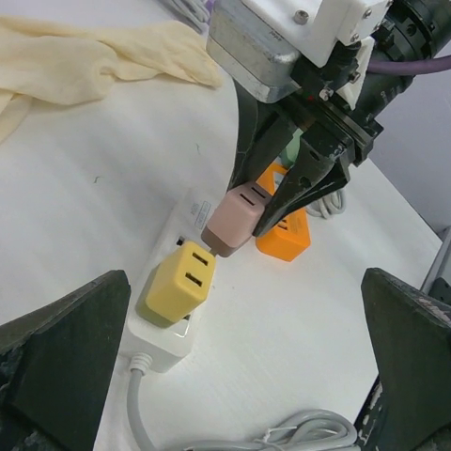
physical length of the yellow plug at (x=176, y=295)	2in
